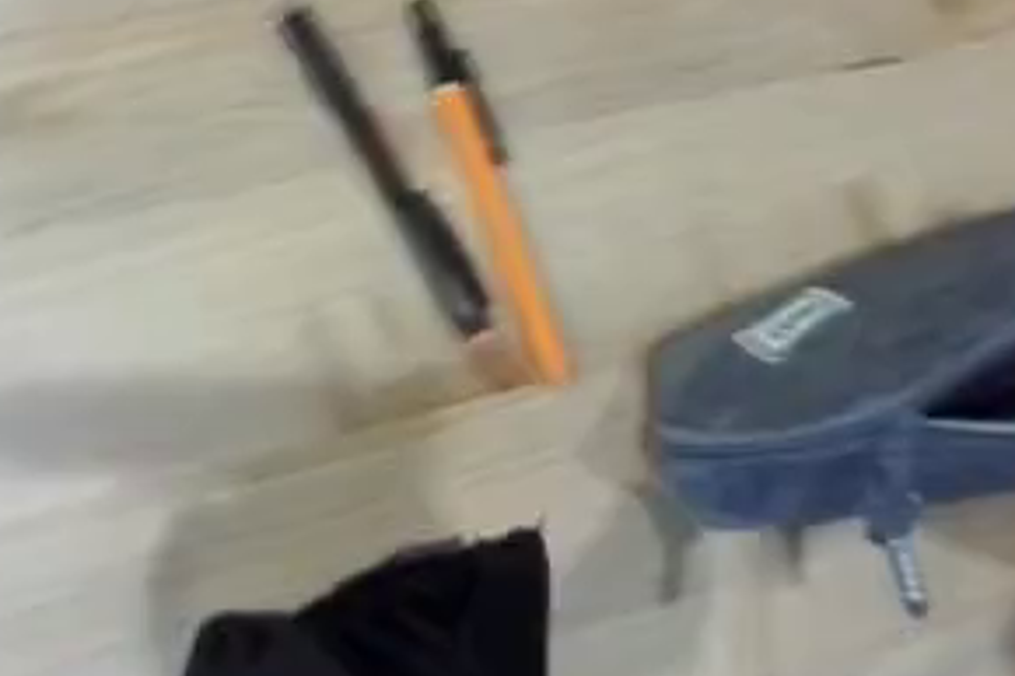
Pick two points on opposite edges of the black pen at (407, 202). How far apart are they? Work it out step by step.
Actual span ≈ 13.2 cm
Edge pixels: (293, 7), (486, 336)
Span in pixels = √((486 − 293)² + (336 − 7)²) = 381 px
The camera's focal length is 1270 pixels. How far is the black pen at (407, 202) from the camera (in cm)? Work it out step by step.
Distance = focal length × actual span / span in pixels = 1270 × 13.2 / 381 = 44.0 cm
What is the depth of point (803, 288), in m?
0.494
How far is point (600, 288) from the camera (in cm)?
47.6
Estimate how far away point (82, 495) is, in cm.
42.3
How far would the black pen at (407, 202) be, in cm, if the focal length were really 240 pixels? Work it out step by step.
Distance = focal length × actual span / span in pixels = 240 × 13.2 / 381 = 8.3 cm
